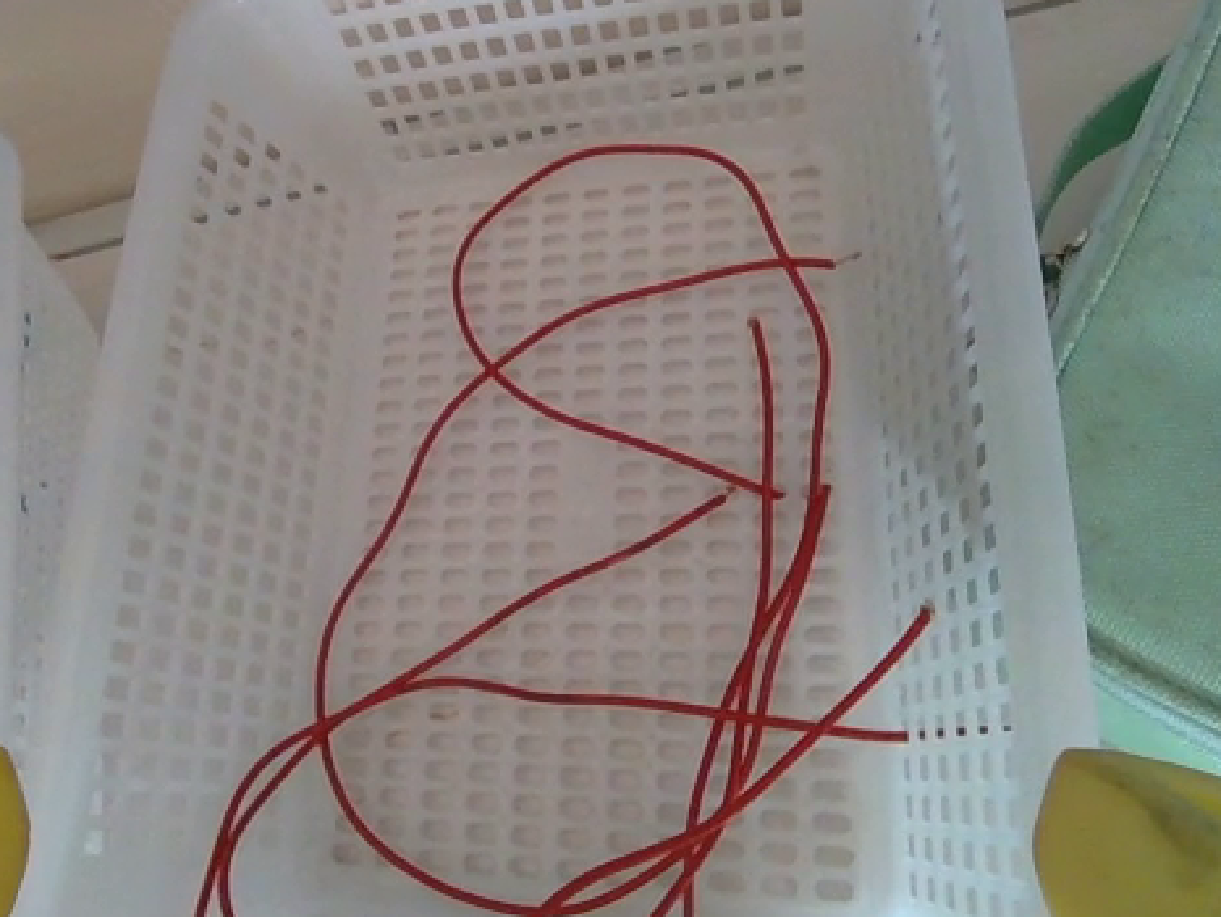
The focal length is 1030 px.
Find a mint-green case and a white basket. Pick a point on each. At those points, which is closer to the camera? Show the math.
Mint-green case: pixel (1206, 326), depth ≈ 25.1 cm
White basket: pixel (779, 11), depth ≈ 34.6 cm
Comparison: 25.1 < 34.6
Closer: mint-green case
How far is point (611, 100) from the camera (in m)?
0.387
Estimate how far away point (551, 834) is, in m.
0.330
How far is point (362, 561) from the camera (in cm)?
37.6
